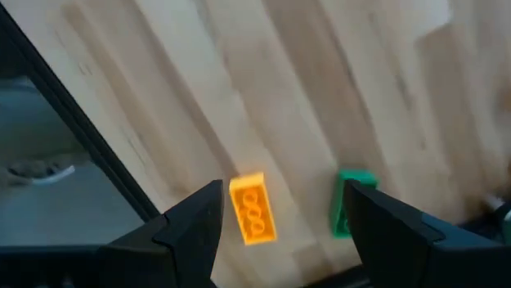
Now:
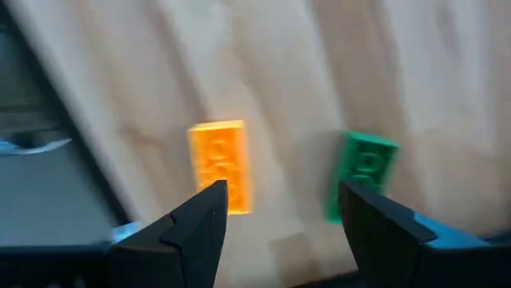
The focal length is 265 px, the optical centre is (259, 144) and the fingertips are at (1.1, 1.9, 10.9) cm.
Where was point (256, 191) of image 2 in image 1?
[278, 220]
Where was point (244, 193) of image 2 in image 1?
[271, 226]
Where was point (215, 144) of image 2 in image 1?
[247, 195]
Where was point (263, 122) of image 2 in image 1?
[279, 172]
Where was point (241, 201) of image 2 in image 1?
[270, 232]
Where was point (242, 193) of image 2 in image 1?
[270, 226]
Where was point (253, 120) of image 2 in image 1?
[271, 172]
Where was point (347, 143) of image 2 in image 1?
[341, 182]
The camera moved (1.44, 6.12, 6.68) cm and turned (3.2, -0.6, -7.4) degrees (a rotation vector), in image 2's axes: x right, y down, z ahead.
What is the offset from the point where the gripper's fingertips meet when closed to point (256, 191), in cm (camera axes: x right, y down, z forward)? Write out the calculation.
Match in image 1: (278, 220)
Lens distortion: small
Without the rotation = (278, 220) rotated by (-3.2, 0.6, 7.4) degrees = (270, 238)
Parallax in y = 238 - 191 = 47 px
Pixels from centre = 238 - 144 = 94 px
Depth = (focal length * move down - pixels from centre * move ahead) / parallax = (265 * 6.12 - 94 * 6.68) / 47 = (1621.8 - 627.92) / 47 = 993.88 / 47 = 21.1 cm
Right of the camera = (x - centre x) * depth / focal length = (256 - 259) * 21.1 / 265 = -0.2 cm
Down from the camera = (y - centre y) * depth / focal length = (191 - 144) * 21.1 / 265 = 3.7 cm
From the fingertips = (right, down, depth) - fingertips = (-0.2, 3.7, 21.1) - (1.1, 1.9, 10.9) = (-1.3, 1.8, 10.2) cm
Between the fingers? no
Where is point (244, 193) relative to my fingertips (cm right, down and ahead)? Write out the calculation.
Match in image 1: (271, 226)
Lens distortion: small
Without the rotation = (271, 226) rotated by (-3.2, 0.6, 7.4) degrees = (262, 244)
Parallax in y = 244 - 193 = 51 px
Pixels from centre = 244 - 144 = 100 px
Depth = (focal length * move down - pixels from centre * move ahead) / parallax = (265 * 6.12 - 100 * 6.68) / 51 = (1621.8 - 668) / 51 = 953.8 / 51 = 18.7 cm
Right of the camera = (x - centre x) * depth / focal length = (244 - 259) * 18.7 / 265 = -1.1 cm
Down from the camera = (y - centre y) * depth / focal length = (193 - 144) * 18.7 / 265 = 3.5 cm
From the fingertips = (right, down, depth) - fingertips = (-1.1, 3.5, 18.7) - (1.1, 1.9, 10.9) = (-2.2, 1.6, 7.8) cm
Between the fingers? no
